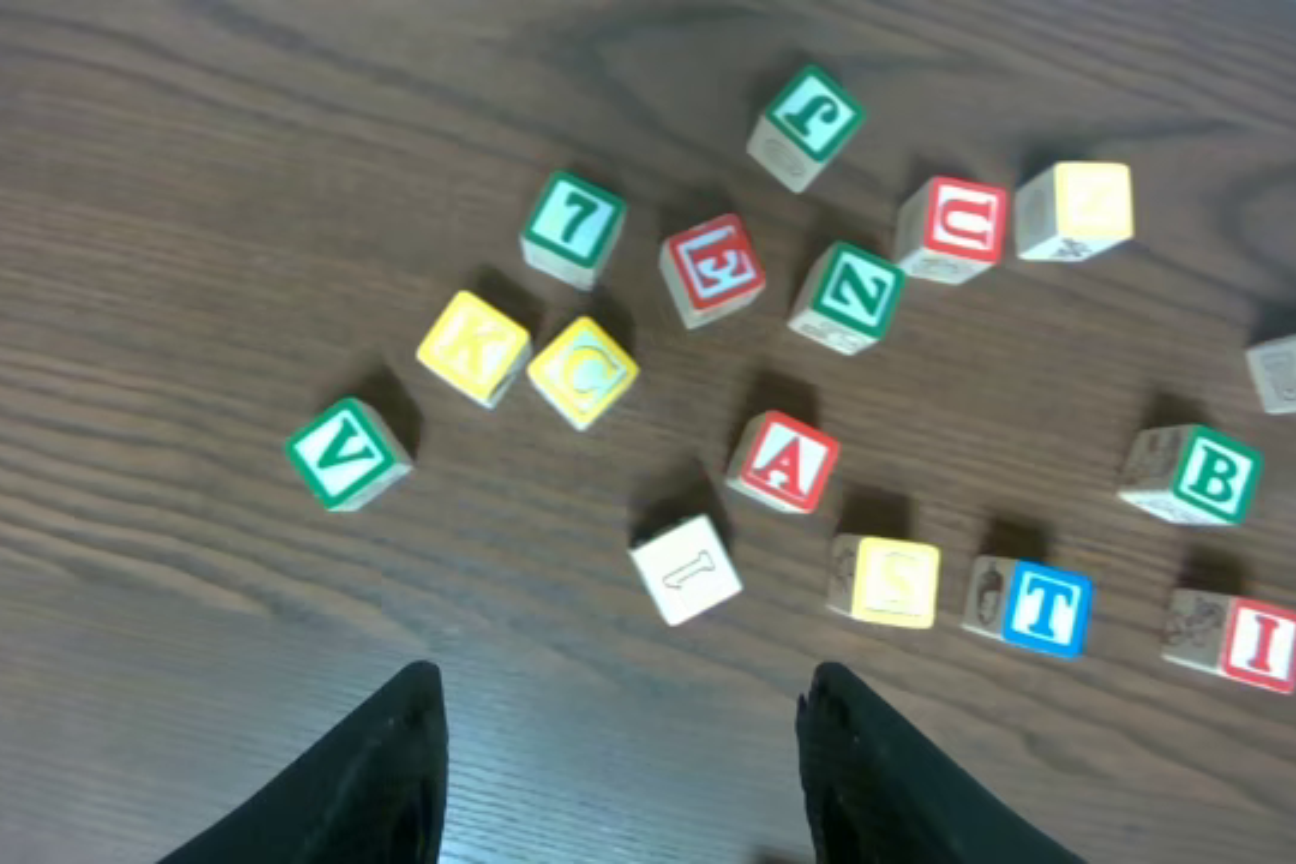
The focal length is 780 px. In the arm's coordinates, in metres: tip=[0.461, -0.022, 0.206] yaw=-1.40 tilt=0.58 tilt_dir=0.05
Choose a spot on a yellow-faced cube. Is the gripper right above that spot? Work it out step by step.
Yellow-faced cube: pixel (582, 373)
Spot straight below the gripper: (569, 584)
Offset right in the image ≈ 0.002 m
Offset up in the image ≈ 0.077 m
Image right, in the arm's axes = (cos(yaw), sin(yaw)) = (cos(-1.40), sin(-1.40)) = (0.170, -0.985)
Image up, in the arm's axes = (-sin(yaw), cos(yaw)) = (0.985, 0.170)
Move = offset right · image right + offset up · image up = 0.002 · (0.170, -0.985) + 0.077 · (0.985, 0.170) = (0.076, 0.011) m
New position = tip + move = (0.461, -0.022) + (0.076, 0.011) = (0.537, -0.011) m
Length of the move = √(0.076² + 0.011²) = 0.077 m
Lined up (within 0.02 m)? 0.077 ≥ 0.02, so no
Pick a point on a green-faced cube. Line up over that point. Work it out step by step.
Green-faced cube: pixel (1191, 476)
Spot straight below the gripper: (569, 584)
Offset right in the image ≈ 0.233 m
Offset up in the image ≈ 0.043 m
Image right, in the arm's axes = (cos(yaw), sin(yaw)) = (cos(-1.40), sin(-1.40)) = (0.170, -0.985)
Image up, in the arm's axes = (-sin(yaw), cos(yaw)) = (0.985, 0.170)
Move = offset right · image right + offset up · image up = 0.233 · (0.170, -0.985) + 0.043 · (0.985, 0.170) = (0.082, -0.222) m
New position = tip + move = (0.461, -0.022) + (0.082, -0.222) = (0.543, -0.244) m
Length of the move = √(0.082² + (-0.222)²) = 0.237 m
Lined up before moving (within 0.02 m)? 0.237 ≥ 0.02, so no
